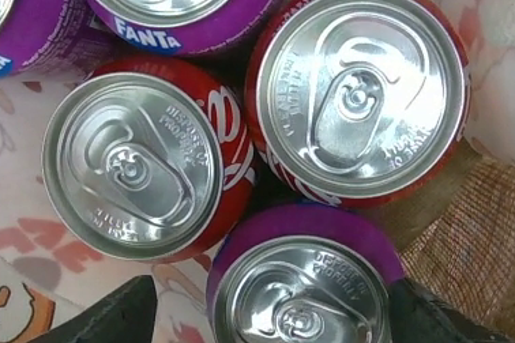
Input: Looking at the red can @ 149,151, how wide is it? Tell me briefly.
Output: Just about 0.060 meters.
